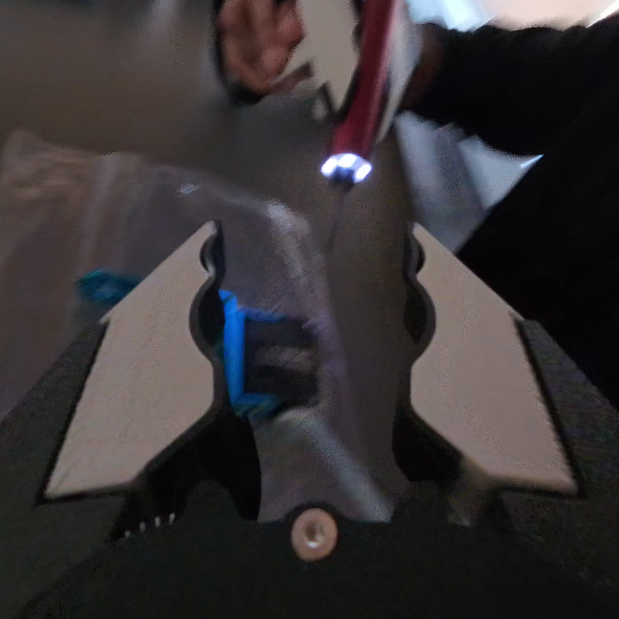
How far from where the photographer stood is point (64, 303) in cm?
18.7

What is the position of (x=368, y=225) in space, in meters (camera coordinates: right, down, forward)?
(0.048, -0.069, 0.322)

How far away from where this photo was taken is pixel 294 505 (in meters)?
0.196

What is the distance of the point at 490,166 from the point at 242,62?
7.053 ft

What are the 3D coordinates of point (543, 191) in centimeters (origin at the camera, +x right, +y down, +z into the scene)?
(19.2, -9.9, 32.6)

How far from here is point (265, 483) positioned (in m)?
0.194

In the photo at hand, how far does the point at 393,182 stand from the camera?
36.8 cm

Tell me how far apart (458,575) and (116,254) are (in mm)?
203

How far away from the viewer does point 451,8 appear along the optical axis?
2.822 meters

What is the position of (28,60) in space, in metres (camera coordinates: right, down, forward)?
(-0.167, -0.150, 0.238)

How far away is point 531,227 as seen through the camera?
1.063 feet

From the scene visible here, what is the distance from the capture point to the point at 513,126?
0.387 metres

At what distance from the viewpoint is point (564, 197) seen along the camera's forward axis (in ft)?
1.010

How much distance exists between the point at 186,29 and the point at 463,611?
410 mm

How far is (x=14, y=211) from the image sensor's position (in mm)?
195

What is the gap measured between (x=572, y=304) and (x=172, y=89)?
32.0 centimetres
